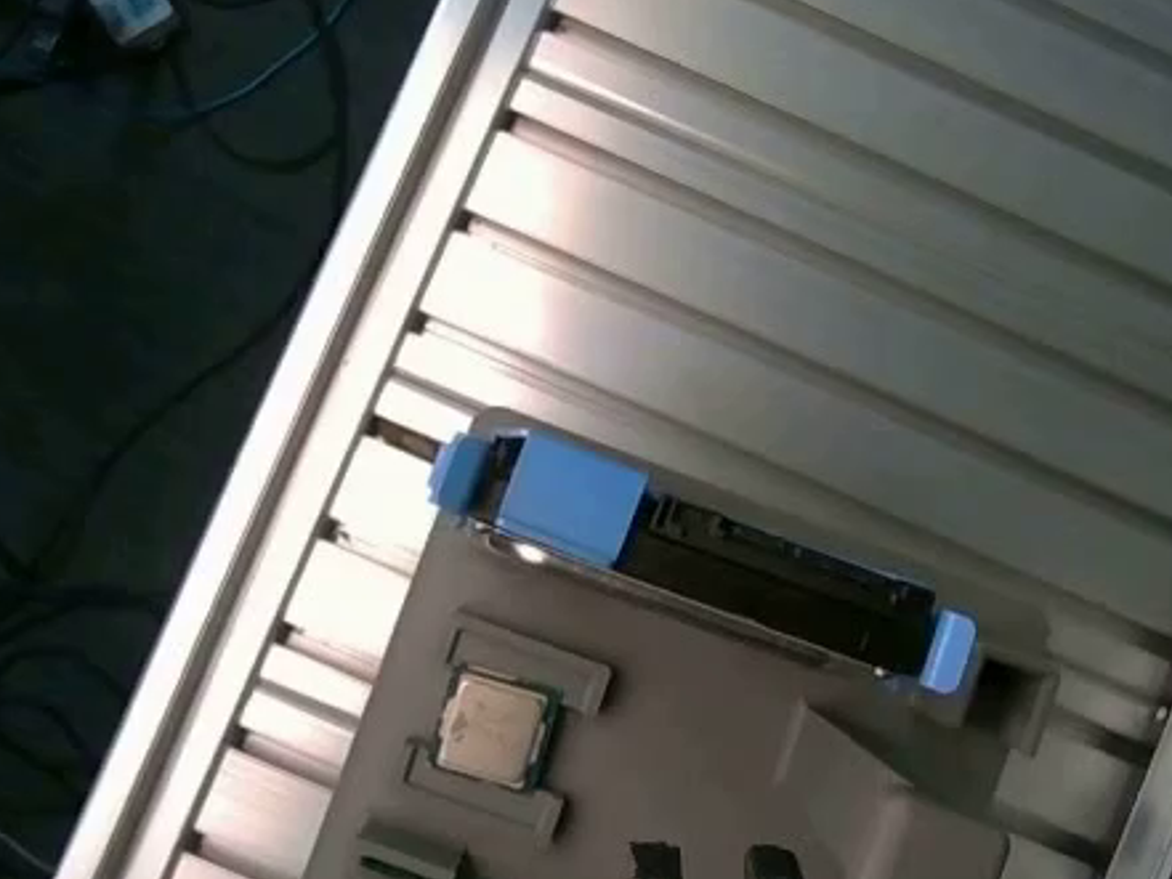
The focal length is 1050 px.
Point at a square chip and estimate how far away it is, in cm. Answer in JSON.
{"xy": [492, 731], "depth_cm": 35.5}
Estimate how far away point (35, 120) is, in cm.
120.5
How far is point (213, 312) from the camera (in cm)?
120.7
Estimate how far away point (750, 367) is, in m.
0.380
